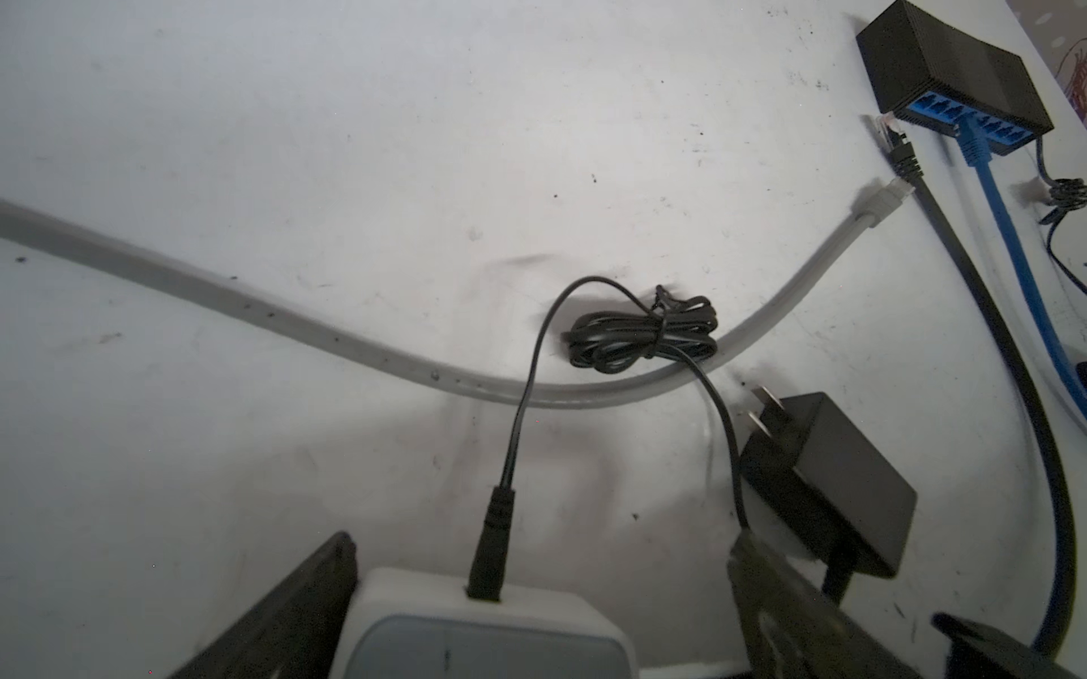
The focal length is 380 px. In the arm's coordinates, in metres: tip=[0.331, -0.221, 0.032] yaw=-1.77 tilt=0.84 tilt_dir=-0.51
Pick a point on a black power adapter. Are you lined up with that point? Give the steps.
Black power adapter: at (825, 488)
Spot straight below the gripper: (515, 538)
Error right in the picture ≈ 0.095 m
Error up in the picture ≈ 0.012 m
Picture right, in the arm's axes = (cos(yaw), sin(yaw)) = (cos(-1.77), sin(-1.77)) = (-0.198, -0.980)
Picture up, in the arm's axes = (-sin(yaw), cos(yaw)) = (0.980, -0.198)
Move = error right * picture right + error up * picture up = 0.095 * (-0.198, -0.980) + 0.012 * (0.980, -0.198) = (-0.007, -0.095) m
New position = tip + move = (0.331, -0.221) + (-0.007, -0.095) = (0.324, -0.316) m
Length of the move = sqrt((-0.007)^2 + (-0.095)^2) = 0.095 m
Lined up (within 0.02 m)? 0.095 >= 0.02, so no
